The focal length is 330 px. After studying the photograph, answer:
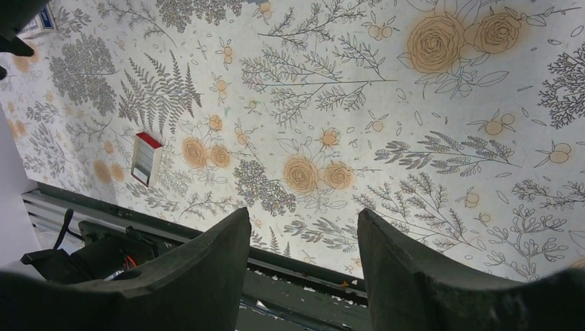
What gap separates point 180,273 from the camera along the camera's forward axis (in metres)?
0.076

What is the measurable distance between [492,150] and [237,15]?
10.09 inches

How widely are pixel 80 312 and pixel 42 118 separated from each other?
650 mm

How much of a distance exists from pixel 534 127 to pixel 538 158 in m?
0.024

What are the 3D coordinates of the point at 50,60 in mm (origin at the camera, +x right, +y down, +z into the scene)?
(-354, -154, 491)

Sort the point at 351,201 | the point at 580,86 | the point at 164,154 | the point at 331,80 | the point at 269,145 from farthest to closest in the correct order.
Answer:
the point at 164,154
the point at 269,145
the point at 351,201
the point at 331,80
the point at 580,86

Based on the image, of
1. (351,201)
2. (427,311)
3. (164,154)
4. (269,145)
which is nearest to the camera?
(427,311)

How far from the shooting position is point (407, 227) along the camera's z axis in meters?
0.300

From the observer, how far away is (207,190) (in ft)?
1.368

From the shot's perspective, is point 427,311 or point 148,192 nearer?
point 427,311

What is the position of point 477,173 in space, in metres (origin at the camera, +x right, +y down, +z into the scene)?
(0.150, 0.006, 0.256)

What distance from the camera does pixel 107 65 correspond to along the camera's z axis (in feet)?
1.420

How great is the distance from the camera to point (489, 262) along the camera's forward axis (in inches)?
10.75

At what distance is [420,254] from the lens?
0.287 ft

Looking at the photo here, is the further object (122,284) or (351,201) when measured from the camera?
(351,201)

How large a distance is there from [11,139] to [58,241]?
30.1cm

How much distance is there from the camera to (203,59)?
13.94 inches

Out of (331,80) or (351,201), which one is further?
(351,201)

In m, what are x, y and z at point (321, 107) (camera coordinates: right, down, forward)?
(0.027, -0.054, 0.306)

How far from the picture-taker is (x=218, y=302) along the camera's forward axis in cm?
9.7

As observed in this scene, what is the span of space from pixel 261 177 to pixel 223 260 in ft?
0.869

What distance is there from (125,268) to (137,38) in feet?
1.246

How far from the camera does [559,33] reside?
8.12 inches
